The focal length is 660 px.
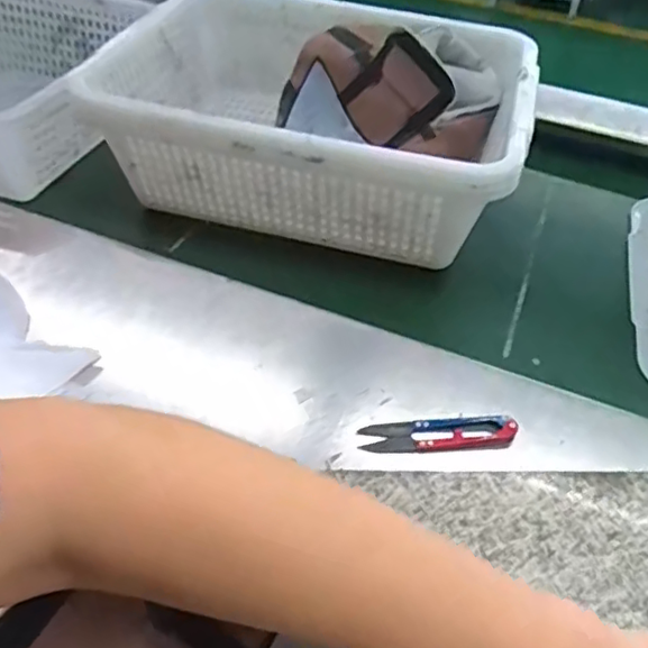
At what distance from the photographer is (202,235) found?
648mm

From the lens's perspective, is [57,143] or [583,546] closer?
[583,546]

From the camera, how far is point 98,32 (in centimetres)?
80.5

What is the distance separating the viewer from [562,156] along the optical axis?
763 millimetres

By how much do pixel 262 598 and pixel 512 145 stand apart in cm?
42.0

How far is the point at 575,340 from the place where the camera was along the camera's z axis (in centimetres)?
58.5

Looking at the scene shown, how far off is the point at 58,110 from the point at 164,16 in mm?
158

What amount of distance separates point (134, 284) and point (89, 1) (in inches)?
15.83

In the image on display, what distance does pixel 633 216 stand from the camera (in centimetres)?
71.1

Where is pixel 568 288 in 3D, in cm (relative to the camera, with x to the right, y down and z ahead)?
(23.8, -3.5, 63.7)

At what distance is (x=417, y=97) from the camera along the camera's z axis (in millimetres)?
625

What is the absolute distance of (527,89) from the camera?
0.596m

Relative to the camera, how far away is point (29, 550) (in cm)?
19.6

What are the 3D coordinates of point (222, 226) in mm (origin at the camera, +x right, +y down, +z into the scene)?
(-99, -96, 650)

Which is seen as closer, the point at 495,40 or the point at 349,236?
the point at 349,236

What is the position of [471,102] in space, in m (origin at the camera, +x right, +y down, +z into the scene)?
(0.148, -0.223, 0.658)

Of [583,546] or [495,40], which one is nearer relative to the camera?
[583,546]

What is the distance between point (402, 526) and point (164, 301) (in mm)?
360

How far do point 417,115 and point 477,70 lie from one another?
0.127 m

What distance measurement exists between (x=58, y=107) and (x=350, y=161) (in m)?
0.296

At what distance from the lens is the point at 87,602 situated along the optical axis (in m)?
0.273

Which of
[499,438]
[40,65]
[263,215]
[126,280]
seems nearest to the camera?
[499,438]

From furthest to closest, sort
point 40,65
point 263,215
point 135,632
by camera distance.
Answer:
point 40,65 → point 263,215 → point 135,632
